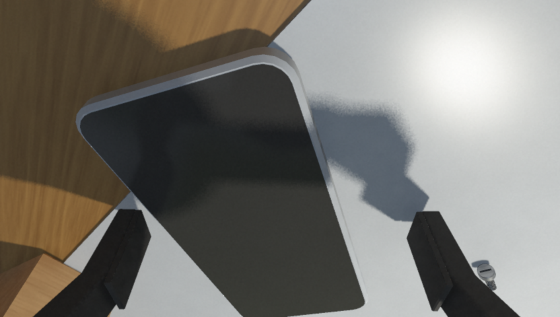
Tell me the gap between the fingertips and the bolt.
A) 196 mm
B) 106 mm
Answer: B
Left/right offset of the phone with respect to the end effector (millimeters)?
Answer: 15 mm left
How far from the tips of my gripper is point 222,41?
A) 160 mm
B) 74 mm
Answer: B
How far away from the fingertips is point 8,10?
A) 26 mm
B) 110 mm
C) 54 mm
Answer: B
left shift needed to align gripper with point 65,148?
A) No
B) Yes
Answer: B
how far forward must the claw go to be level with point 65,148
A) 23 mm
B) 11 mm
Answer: B
